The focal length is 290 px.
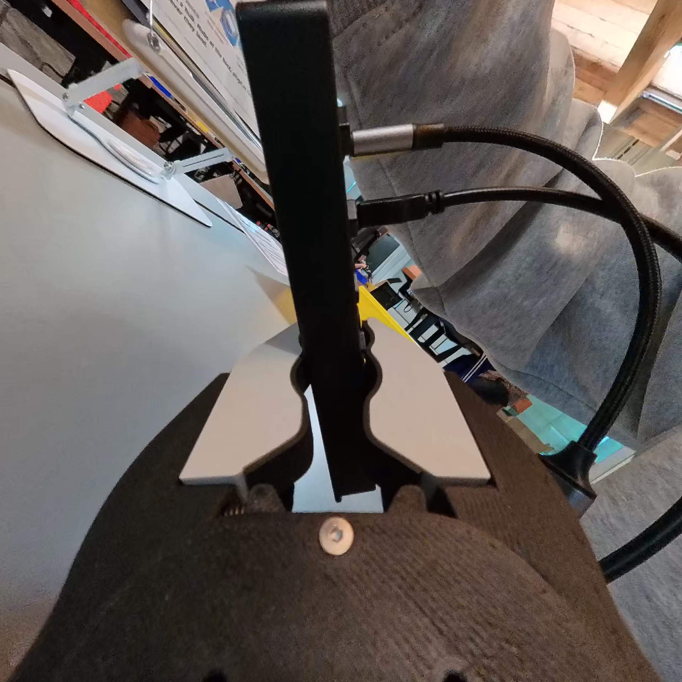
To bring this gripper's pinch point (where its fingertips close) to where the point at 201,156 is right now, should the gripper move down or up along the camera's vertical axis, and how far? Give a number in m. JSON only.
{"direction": "up", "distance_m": 0.290}

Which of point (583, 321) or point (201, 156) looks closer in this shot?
point (583, 321)

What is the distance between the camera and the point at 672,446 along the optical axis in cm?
18.6

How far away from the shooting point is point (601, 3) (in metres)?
2.131

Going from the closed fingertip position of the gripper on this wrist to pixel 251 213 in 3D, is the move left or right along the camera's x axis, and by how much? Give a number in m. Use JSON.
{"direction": "left", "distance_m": 0.864}

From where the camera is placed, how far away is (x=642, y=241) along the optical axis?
101mm

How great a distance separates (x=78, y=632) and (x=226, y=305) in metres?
0.297

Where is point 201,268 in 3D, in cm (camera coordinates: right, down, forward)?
(-16.4, -8.6, 33.8)

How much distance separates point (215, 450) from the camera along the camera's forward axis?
6.9 centimetres

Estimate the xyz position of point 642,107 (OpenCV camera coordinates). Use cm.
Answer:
(254.0, -196.8, 241.5)

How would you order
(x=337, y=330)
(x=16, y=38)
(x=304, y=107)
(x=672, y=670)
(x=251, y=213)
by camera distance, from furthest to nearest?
(x=16, y=38) > (x=251, y=213) > (x=672, y=670) > (x=337, y=330) > (x=304, y=107)

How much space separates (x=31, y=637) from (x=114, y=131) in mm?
655

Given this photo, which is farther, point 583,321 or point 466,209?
point 583,321

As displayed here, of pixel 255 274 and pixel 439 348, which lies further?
pixel 439 348

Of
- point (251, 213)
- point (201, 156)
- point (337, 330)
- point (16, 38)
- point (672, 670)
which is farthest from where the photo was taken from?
point (16, 38)

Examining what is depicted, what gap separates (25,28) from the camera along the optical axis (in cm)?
346.3

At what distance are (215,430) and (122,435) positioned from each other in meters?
0.092

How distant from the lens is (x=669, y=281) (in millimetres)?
183

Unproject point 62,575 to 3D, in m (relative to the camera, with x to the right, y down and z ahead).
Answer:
(-0.086, 0.072, 0.088)

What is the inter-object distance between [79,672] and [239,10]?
0.382ft

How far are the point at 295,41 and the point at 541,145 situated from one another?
89 millimetres

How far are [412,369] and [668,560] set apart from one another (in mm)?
226

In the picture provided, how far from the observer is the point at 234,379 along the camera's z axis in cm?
9.1

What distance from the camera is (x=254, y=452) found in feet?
0.225

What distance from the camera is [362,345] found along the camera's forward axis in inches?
4.20

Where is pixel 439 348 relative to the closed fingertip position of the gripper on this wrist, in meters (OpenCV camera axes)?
(1.012, 0.087, 2.788)

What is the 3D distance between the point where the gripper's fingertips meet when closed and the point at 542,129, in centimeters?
15.6
